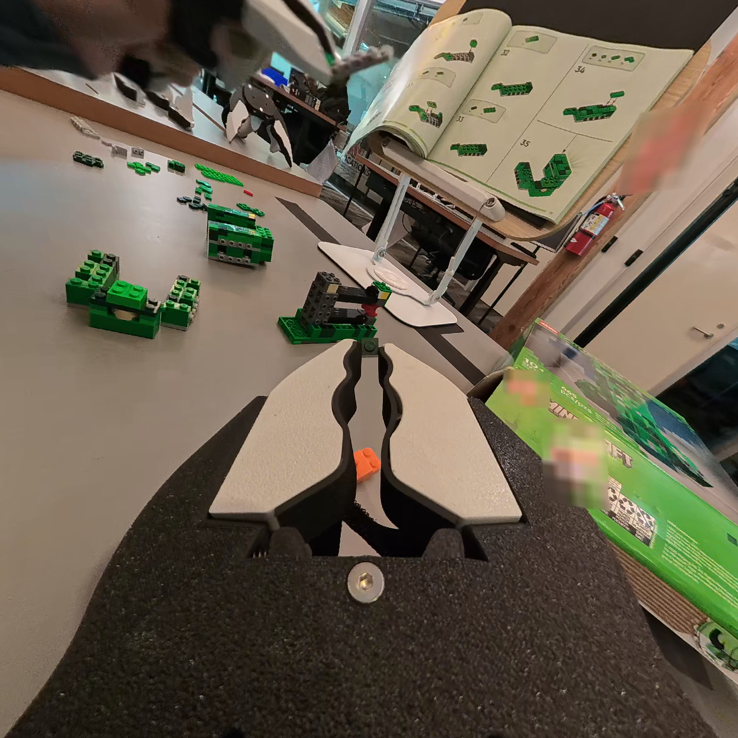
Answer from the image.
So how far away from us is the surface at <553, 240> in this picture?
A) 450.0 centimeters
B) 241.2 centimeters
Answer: B
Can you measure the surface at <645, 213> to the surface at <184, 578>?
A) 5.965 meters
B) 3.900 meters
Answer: B
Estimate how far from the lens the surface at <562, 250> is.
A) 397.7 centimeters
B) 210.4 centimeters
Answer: B
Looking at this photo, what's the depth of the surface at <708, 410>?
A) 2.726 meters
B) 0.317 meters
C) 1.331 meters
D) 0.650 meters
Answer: A
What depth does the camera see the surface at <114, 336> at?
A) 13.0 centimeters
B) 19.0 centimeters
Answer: B
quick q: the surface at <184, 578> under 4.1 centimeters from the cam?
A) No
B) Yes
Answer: A
